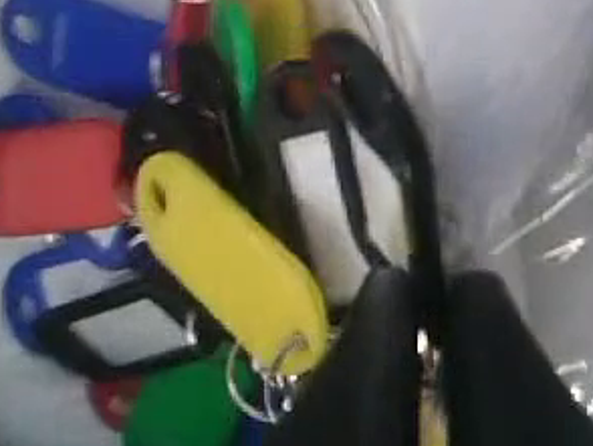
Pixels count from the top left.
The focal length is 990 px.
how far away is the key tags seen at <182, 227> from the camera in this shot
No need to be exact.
Estimated at 16 centimeters.
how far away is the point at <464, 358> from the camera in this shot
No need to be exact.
Estimated at 10 centimeters.
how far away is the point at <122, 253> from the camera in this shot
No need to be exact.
Estimated at 19 centimeters.
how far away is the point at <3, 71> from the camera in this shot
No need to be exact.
Estimated at 21 centimeters.
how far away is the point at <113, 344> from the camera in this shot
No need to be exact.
Estimated at 20 centimeters.
